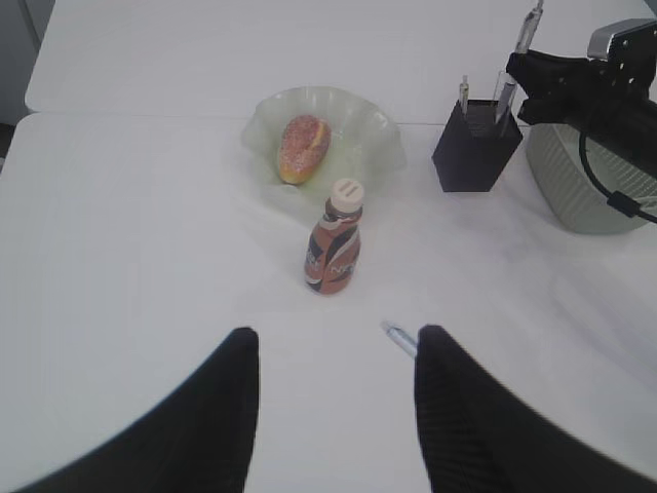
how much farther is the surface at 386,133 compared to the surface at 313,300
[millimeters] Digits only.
120

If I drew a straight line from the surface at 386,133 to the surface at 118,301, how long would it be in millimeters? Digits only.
409

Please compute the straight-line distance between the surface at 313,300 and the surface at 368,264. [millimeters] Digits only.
87

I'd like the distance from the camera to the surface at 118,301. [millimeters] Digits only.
560

